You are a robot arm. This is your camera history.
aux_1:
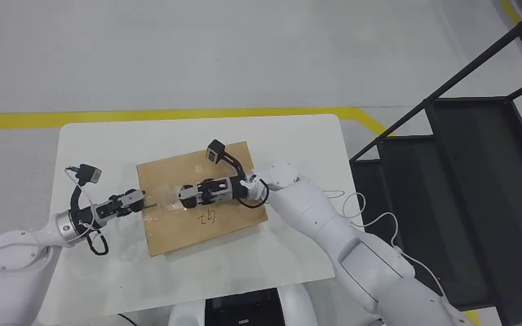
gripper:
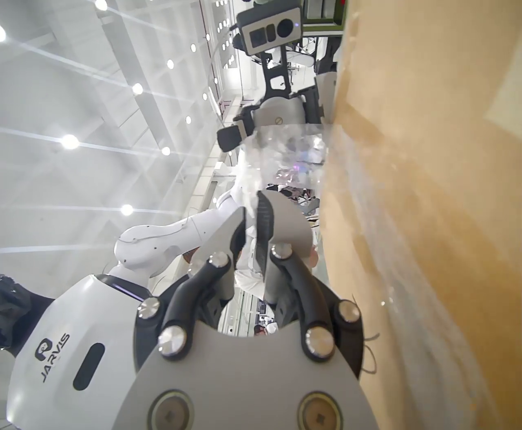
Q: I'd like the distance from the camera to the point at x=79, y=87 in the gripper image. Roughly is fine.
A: It's about 9 ft away.
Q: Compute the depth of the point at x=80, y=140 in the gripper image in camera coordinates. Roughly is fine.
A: Looks like 10 ft.
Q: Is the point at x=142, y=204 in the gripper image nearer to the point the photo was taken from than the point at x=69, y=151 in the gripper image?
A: no
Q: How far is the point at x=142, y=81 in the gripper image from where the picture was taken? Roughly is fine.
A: The depth is 13 ft.
